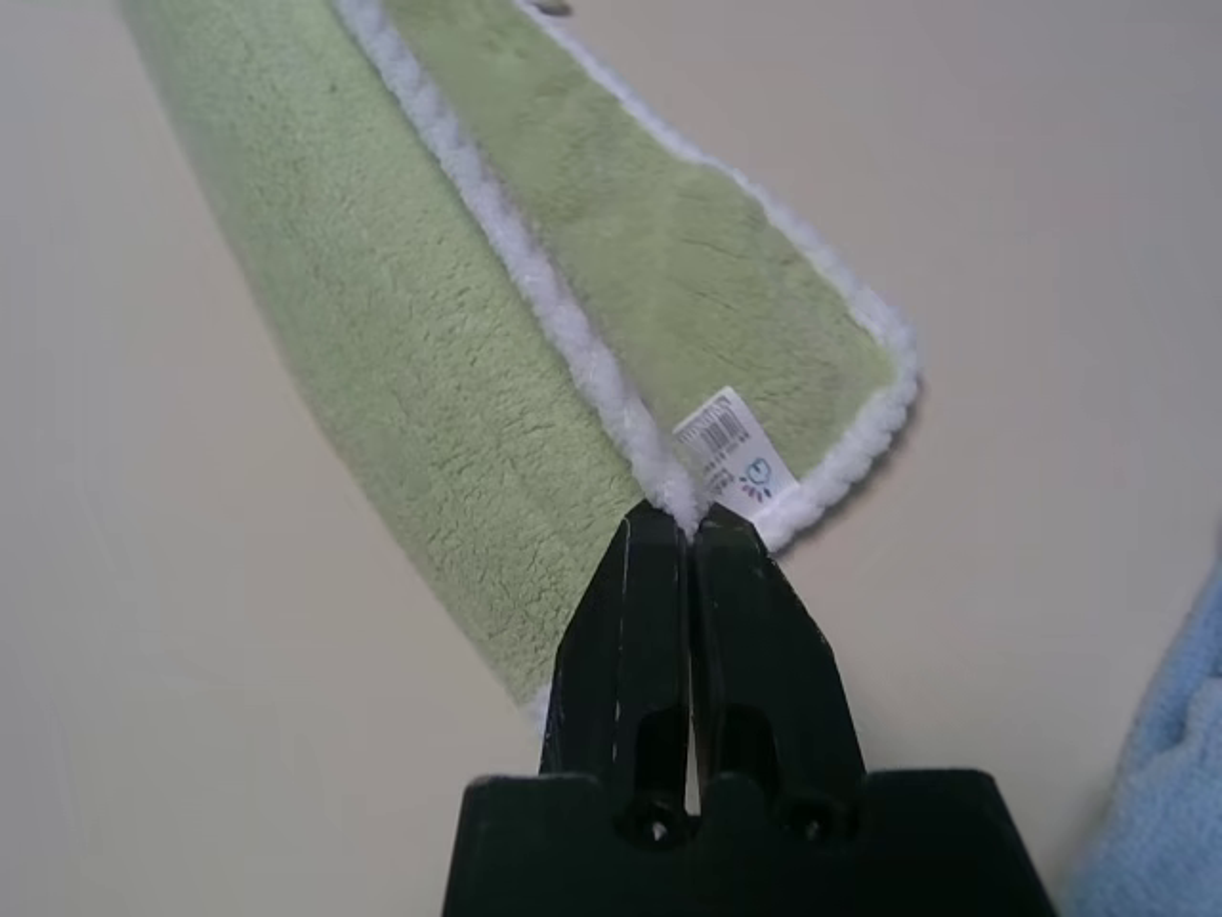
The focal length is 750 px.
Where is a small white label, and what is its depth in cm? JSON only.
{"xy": [734, 444], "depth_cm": 16.6}
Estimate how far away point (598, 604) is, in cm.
9.9
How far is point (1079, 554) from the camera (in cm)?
19.1
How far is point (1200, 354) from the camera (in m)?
0.227
